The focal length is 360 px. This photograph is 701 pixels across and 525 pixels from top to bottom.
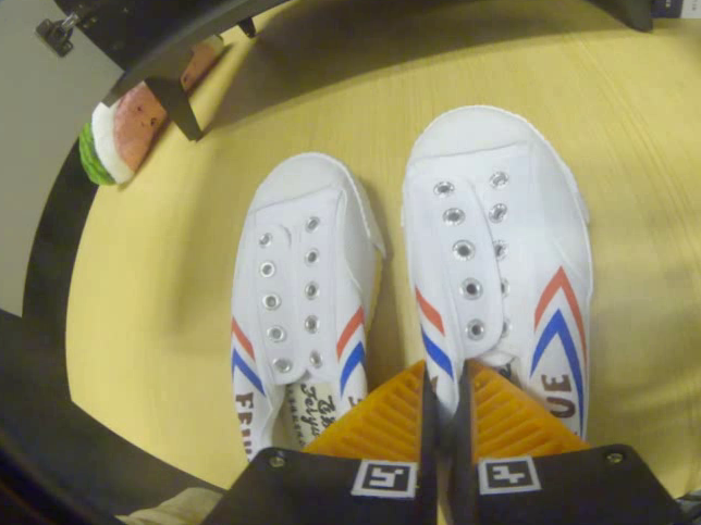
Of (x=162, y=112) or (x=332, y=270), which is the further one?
(x=162, y=112)

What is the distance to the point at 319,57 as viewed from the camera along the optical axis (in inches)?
12.89

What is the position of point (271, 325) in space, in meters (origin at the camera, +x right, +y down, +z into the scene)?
(-0.042, 0.037, 0.178)

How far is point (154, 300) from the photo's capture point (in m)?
0.314

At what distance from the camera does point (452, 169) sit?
156 mm

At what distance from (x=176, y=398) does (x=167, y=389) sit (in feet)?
0.058

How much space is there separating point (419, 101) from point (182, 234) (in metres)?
0.256

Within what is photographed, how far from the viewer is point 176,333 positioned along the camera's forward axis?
28.2cm

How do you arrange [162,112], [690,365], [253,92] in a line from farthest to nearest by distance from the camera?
[162,112], [253,92], [690,365]

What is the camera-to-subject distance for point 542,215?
5.23 inches

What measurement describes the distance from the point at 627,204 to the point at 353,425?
183 mm

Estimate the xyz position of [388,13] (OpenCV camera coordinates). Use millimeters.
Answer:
(22, -325, 314)

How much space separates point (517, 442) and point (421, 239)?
0.102 m

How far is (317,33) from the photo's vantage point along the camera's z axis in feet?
1.179

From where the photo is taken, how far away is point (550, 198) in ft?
0.439

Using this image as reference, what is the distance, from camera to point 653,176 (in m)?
0.141

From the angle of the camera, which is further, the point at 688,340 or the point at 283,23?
the point at 283,23

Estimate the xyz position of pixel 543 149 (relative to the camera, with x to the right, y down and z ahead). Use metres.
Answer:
(0.089, -0.061, 0.140)

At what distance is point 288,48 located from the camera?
1.219 feet

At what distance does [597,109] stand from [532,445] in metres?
0.228

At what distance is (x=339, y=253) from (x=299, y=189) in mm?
53

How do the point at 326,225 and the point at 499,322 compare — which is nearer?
the point at 499,322

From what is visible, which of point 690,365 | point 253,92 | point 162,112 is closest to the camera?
point 690,365
